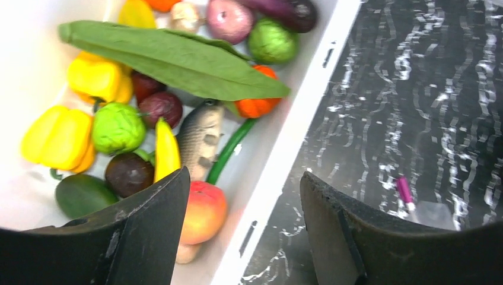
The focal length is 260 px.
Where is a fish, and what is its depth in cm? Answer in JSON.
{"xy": [199, 138], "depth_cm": 34.7}
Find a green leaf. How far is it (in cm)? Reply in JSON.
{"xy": [172, 59], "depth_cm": 30.7}
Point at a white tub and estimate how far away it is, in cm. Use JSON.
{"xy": [285, 161], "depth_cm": 25.2}
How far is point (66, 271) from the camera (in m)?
0.055
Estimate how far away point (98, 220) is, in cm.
7.9
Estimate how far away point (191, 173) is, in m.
0.349
